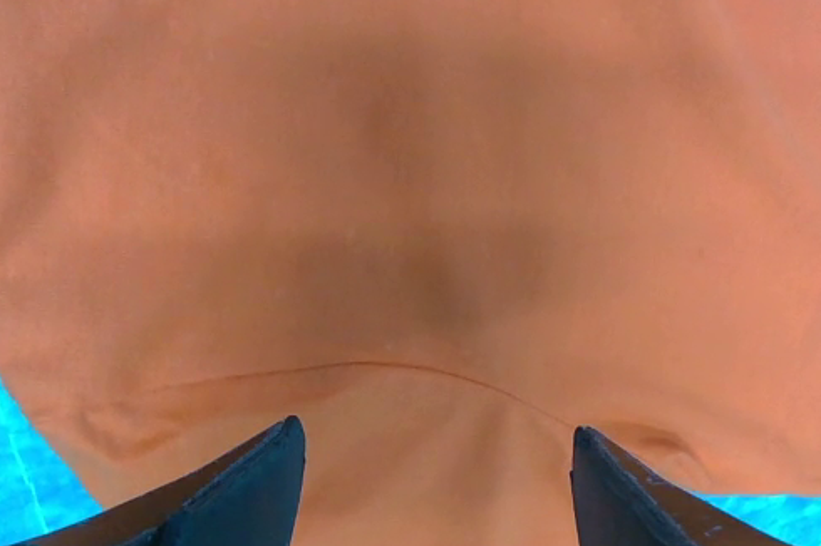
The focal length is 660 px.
Q1. How much further along its pointing direction must the tool tip go to reach the level of the orange cloth at column 464, row 206? Report lengths in centimetres. Answer in a sentence.
A1. In the gripper's forward direction, the gap from the tips to the orange cloth at column 464, row 206 measures 8.1 cm.

Q2. teleop check: sideways distance from claw to the orange cloth at column 464, row 206? Report lengths in centimetres. Answer in a sentence.
A2. Taken left-right from the claw, the orange cloth at column 464, row 206 is located 0.6 cm right.

